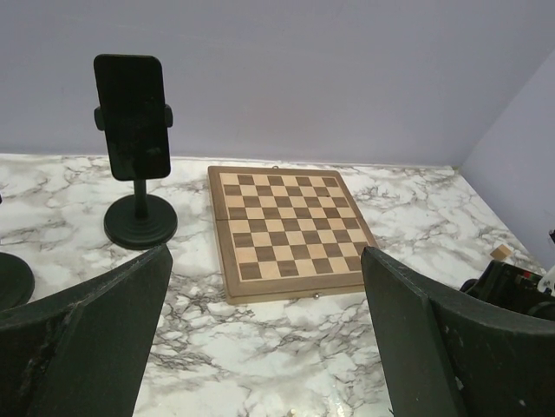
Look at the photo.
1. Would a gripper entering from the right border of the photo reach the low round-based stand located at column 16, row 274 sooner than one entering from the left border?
No.
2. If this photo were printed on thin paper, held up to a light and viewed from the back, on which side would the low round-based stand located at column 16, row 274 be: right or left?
Right.
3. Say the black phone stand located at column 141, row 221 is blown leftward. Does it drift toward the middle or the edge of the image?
The edge.
